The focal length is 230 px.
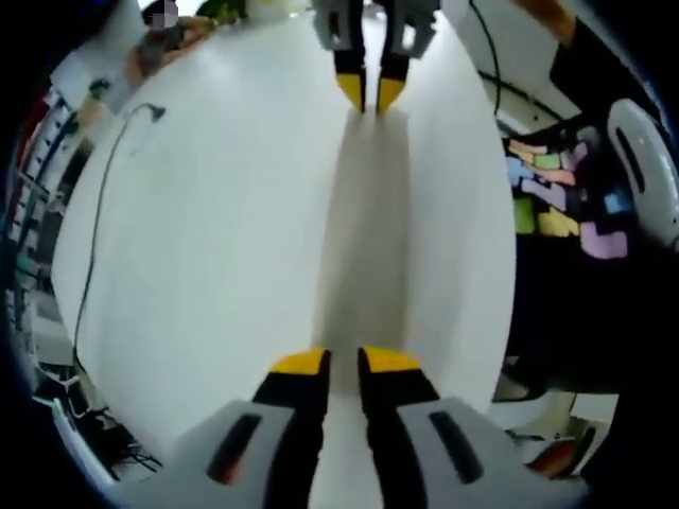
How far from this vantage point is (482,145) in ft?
0.629

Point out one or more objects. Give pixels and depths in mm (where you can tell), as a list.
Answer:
- white table (212, 233): 176 mm
- thin dark cable (99, 212)

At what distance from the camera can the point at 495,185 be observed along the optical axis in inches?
6.96

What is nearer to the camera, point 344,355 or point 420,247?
point 344,355

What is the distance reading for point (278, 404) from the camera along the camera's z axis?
0.062 metres

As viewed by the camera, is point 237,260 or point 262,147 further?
point 262,147

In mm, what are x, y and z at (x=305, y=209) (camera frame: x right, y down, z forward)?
(-33, -33, 177)

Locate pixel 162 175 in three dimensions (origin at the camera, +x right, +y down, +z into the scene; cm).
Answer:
(-24.6, -10.0, 20.9)

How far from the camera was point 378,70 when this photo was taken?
24.0 centimetres

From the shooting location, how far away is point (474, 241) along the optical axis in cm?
16.2

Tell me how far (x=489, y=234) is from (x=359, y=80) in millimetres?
170

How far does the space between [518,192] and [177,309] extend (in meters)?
0.372

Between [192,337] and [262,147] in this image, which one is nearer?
[192,337]

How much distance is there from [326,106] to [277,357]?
0.256m

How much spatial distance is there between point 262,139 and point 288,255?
13.7cm

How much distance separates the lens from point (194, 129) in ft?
0.751

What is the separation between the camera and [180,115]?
252mm

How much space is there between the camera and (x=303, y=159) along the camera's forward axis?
193 mm
